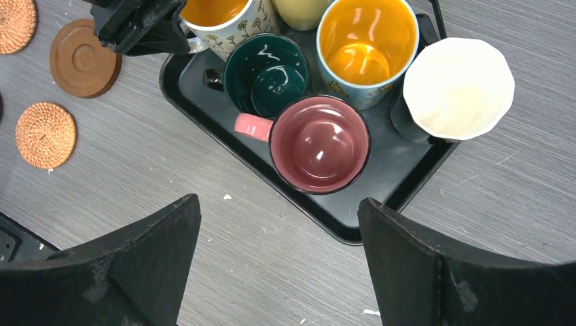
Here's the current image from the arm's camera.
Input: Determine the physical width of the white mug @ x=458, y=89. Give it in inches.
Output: 3.4 in
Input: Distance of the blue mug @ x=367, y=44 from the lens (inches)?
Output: 13.6 in
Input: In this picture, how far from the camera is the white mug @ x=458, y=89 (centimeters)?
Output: 24.9 cm
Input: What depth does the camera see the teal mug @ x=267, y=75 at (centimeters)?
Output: 36.5 cm
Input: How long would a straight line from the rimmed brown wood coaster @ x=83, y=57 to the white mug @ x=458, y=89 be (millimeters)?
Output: 476 mm
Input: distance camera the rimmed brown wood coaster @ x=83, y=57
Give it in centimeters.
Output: 41.6 cm
